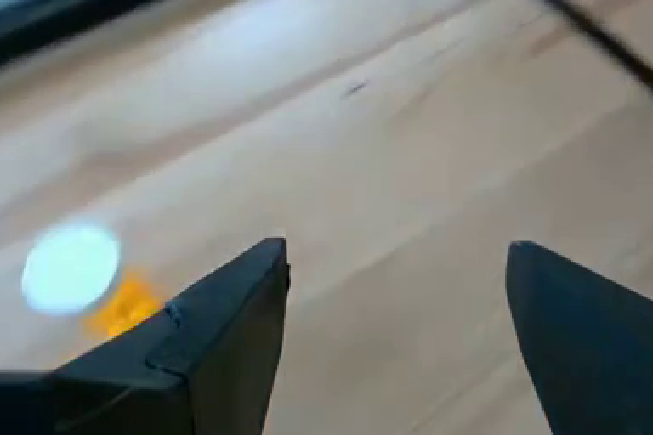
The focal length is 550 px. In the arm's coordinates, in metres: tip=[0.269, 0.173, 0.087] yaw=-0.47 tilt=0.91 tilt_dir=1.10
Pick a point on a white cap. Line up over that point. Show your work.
White cap: pixel (72, 262)
Going straight down, the gripper lands at: (387, 377)
Gap right in the image: about -0.090 m
Gap up in the image: about 0.017 m
Image right, in the arm's axes = (cos(yaw), sin(yaw)) = (cos(-0.47), sin(-0.47)) = (0.892, -0.453)
Image up, in the arm's axes = (-sin(yaw), cos(yaw)) = (0.453, 0.892)
Move = gap right * image right + gap up * image up = -0.090 * (0.892, -0.453) + 0.017 * (0.453, 0.892) = (-0.073, 0.056) m
New position = tip + move = (0.269, 0.173) + (-0.073, 0.056) = (0.196, 0.229) m
Length of the move = sqrt((-0.073)^2 + 0.056^2) = 0.092 m
Lined up already (within 0.02 m)? 0.092 >= 0.02, so no
